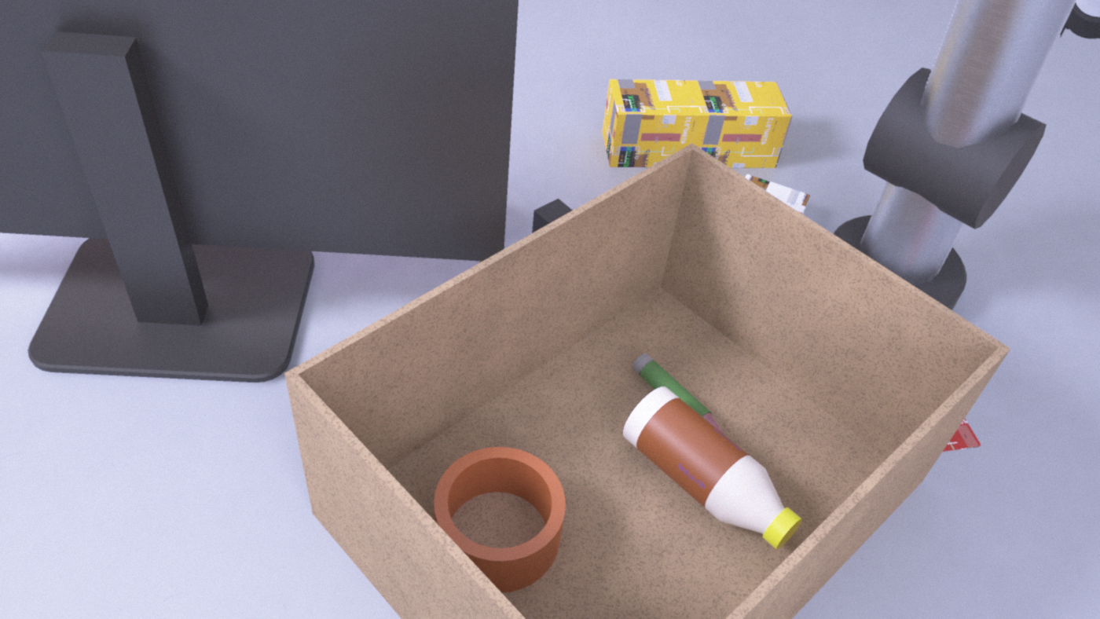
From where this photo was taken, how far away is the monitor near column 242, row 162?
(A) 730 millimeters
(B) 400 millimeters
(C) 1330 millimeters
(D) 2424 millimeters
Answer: A
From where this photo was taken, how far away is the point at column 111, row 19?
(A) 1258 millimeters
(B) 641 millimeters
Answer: B
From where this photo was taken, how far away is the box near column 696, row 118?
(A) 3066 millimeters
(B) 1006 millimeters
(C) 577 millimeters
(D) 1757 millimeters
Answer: B
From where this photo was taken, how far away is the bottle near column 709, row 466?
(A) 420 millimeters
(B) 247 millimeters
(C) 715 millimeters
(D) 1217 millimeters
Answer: C
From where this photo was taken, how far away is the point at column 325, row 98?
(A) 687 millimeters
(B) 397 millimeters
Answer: A
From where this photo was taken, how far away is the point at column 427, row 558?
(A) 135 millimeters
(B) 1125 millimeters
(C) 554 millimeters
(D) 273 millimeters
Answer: C
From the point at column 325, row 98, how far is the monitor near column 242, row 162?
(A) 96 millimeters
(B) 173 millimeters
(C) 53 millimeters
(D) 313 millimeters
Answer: A
